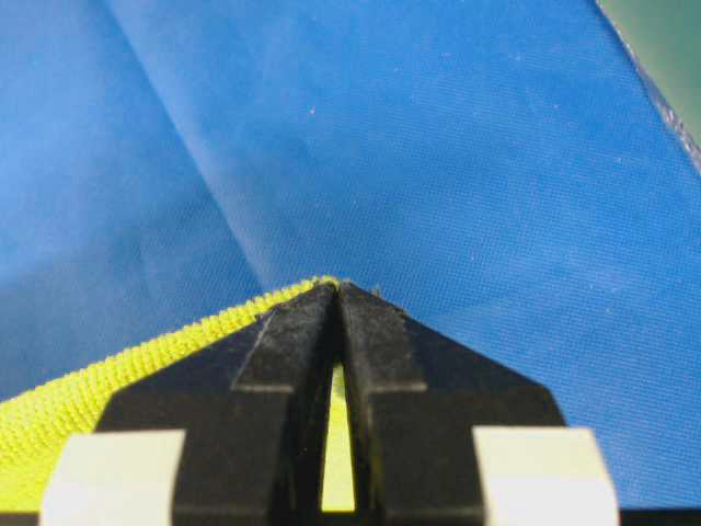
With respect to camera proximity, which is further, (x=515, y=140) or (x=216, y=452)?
(x=515, y=140)

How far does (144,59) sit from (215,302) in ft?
0.346

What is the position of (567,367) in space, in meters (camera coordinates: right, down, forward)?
(0.079, 0.034, 0.254)

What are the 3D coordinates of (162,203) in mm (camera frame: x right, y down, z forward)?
(-70, -27, 271)

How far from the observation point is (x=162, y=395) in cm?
8.6

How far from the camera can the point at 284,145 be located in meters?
0.277

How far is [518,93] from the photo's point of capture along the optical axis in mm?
283

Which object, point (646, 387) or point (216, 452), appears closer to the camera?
point (216, 452)

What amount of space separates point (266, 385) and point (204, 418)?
0.012 meters

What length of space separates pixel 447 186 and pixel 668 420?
11.5 centimetres

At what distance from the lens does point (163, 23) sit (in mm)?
291

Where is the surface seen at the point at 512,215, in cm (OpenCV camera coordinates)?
(6.3, -2.2, 27.0)

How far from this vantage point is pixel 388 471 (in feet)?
0.257

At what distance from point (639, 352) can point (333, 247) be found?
117 mm

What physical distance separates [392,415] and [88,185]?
8.79 inches

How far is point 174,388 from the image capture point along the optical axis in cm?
8.8

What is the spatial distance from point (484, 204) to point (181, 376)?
0.197 m

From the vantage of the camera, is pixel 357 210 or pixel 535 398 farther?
pixel 357 210

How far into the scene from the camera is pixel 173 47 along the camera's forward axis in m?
0.288

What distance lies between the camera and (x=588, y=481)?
0.071 m

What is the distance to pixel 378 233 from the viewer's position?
10.55 inches
